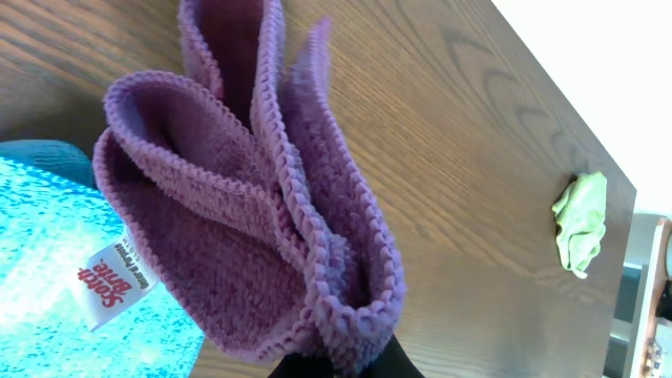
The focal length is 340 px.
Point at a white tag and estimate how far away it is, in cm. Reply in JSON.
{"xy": [116, 279], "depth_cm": 17.0}
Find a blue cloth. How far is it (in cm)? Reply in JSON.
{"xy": [59, 221], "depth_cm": 15.4}
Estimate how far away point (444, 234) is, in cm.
45.2
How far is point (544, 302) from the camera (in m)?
0.644
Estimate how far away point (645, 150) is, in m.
0.768
